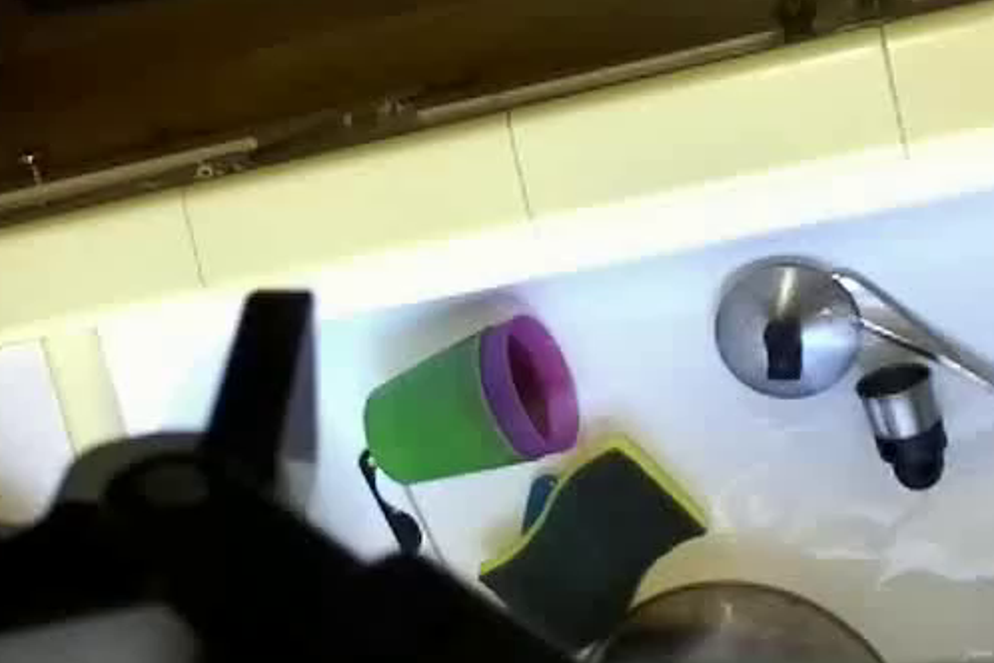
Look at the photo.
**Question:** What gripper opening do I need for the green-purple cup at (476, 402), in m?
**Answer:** 0.067m

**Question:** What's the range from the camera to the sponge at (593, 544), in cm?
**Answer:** 81.0cm

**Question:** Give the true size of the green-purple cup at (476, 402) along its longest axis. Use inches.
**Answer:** 4.7in

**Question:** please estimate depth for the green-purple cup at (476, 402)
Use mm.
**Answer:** 752mm

